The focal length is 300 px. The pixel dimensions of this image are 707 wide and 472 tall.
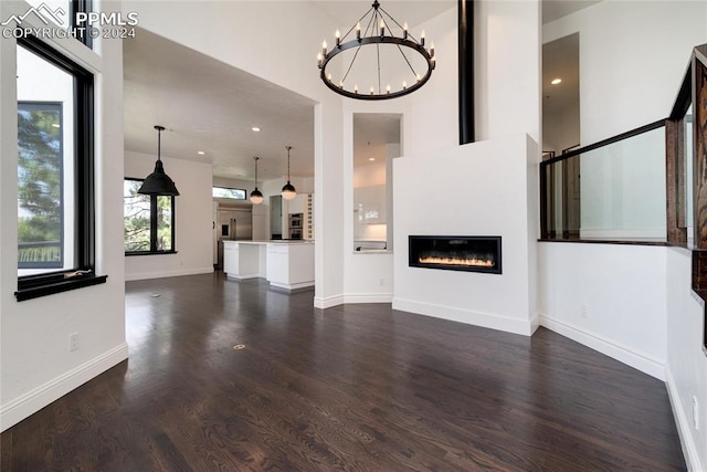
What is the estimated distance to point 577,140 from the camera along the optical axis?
6.23 metres

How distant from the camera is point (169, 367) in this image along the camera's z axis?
2.62 metres

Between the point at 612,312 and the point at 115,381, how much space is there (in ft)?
14.3

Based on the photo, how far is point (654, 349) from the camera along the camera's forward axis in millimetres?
2443

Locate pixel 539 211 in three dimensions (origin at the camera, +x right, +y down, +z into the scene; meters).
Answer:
(2.33, -0.30, 3.77)

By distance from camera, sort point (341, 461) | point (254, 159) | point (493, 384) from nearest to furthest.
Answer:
1. point (341, 461)
2. point (493, 384)
3. point (254, 159)

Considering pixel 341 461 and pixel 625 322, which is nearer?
pixel 341 461

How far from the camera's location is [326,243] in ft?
15.3

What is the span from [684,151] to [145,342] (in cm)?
498

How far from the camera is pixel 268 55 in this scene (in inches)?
152

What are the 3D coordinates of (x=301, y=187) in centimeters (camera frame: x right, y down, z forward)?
(-190, -176, 1091)

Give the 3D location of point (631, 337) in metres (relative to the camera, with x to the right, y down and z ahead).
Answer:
(2.43, 0.89, 2.63)

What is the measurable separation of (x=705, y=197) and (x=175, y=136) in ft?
24.5

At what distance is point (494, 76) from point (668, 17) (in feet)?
6.45

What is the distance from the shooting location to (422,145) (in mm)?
4648

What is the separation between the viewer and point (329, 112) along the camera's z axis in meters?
4.66

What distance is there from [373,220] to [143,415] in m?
6.36

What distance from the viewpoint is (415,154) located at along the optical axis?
457 centimetres

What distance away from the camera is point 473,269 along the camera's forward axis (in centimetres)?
379

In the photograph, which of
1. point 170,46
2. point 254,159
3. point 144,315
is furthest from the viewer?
point 254,159

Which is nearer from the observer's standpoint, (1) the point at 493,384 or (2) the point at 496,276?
(1) the point at 493,384

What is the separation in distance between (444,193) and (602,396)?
8.54 ft

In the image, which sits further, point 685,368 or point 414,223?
point 414,223
